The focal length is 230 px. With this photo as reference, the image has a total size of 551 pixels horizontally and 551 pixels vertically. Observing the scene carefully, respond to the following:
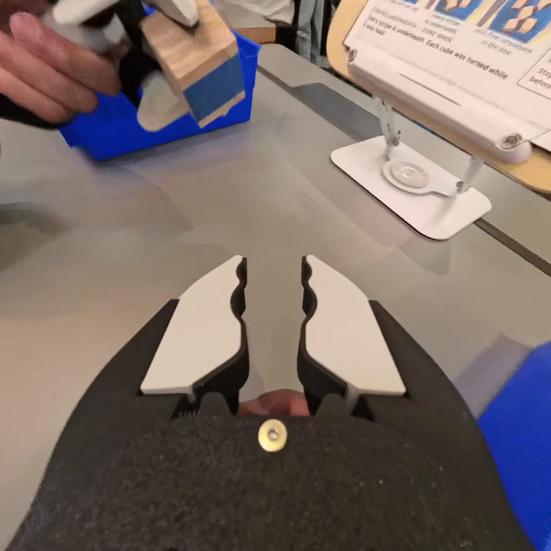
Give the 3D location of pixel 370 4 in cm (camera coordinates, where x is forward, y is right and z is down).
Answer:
(25.8, 10.6, -30.3)

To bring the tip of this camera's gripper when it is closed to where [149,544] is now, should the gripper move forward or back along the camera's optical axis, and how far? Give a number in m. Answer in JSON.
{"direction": "back", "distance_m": 0.107}

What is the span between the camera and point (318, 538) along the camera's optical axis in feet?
0.122

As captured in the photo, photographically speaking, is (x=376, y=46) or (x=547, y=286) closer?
(x=376, y=46)

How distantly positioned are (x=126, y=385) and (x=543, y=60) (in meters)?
0.342

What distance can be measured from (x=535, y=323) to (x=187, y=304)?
1.176 feet

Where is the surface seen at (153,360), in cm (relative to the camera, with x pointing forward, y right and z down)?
(6.9, -3.6, 2.5)

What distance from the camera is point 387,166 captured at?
377 mm

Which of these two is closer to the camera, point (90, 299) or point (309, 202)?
point (90, 299)

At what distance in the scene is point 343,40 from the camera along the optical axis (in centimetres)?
28.4

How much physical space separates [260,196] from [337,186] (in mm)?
120

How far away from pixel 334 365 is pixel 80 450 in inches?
2.49

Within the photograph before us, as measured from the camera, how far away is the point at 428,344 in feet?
0.743

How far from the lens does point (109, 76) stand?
165mm

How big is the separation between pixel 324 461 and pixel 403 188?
393 mm

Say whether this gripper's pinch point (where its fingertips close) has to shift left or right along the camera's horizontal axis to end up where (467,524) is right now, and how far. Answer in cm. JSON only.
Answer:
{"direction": "right", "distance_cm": 3.3}

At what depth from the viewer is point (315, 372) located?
0.227 feet

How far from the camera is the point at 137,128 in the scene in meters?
0.322

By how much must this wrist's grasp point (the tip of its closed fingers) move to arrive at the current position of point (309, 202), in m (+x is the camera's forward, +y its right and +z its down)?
(0.181, 0.048, -0.093)

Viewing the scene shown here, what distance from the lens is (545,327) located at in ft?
0.822

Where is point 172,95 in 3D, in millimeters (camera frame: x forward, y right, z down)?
(175, -78, -136)

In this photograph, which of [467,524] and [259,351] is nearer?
[467,524]

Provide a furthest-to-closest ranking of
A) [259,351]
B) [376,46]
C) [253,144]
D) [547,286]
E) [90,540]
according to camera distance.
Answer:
[253,144]
[547,286]
[376,46]
[259,351]
[90,540]

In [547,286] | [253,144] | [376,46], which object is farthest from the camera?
[253,144]

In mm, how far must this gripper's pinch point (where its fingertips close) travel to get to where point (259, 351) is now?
102

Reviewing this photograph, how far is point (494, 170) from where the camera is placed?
1.380 feet

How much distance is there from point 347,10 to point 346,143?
0.560 feet
